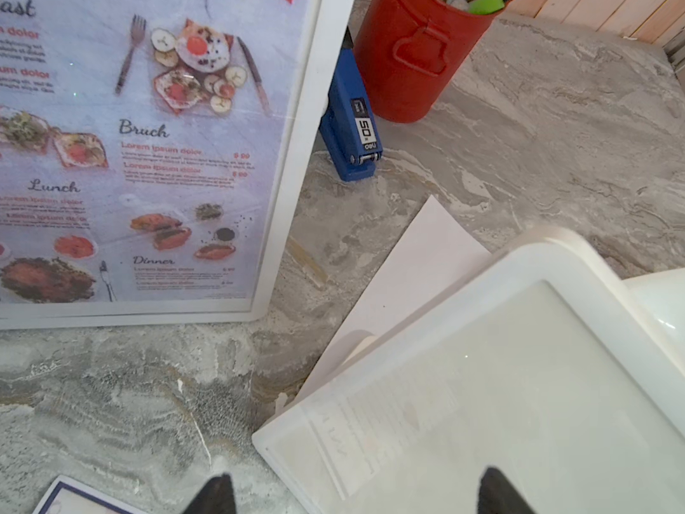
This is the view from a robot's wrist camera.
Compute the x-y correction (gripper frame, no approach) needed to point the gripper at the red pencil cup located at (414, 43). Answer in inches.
1.7 inches to the right and 2.8 inches up
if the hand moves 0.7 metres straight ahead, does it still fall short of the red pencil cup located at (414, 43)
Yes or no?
no
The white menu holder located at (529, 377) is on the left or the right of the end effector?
right
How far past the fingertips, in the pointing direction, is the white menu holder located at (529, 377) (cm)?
approx. 2.3 centimetres
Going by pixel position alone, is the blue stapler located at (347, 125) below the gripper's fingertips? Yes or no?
no
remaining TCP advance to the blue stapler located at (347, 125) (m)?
approx. 0.264 metres
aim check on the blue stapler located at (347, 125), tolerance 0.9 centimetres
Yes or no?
no
